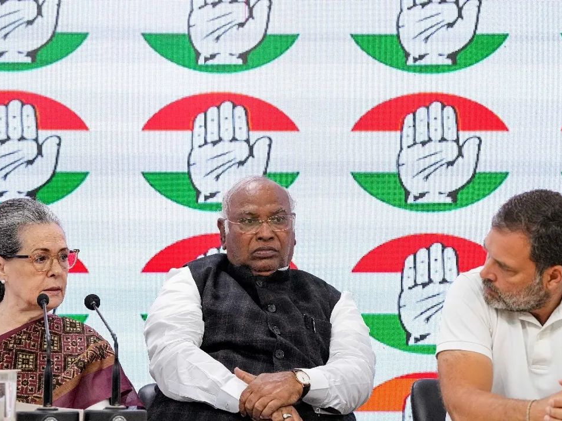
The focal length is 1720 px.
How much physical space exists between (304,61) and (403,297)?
111cm

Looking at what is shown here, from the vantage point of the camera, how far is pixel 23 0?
7300mm

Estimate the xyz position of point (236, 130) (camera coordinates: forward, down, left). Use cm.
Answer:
(737, -34, 19)

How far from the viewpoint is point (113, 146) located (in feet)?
24.0

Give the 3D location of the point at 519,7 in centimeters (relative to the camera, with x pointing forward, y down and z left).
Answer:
(747, -88, -104)

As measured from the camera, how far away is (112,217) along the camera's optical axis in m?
7.31

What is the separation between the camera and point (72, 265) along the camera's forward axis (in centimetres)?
623

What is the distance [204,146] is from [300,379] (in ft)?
6.27

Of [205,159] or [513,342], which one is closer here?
[513,342]

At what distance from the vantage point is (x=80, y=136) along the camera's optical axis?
23.9 feet

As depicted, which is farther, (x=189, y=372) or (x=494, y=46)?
(x=494, y=46)

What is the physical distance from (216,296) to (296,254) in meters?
1.13

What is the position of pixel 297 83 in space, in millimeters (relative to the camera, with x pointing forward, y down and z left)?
(7403, -547, -69)

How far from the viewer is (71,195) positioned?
7.30 meters

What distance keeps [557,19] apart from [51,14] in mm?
2184

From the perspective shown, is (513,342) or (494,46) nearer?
(513,342)

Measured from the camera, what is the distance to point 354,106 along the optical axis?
292 inches

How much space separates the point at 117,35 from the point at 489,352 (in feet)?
9.00

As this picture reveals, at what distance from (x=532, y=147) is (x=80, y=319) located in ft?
6.82

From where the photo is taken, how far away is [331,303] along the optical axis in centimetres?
657

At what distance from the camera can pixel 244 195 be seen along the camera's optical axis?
6480 millimetres
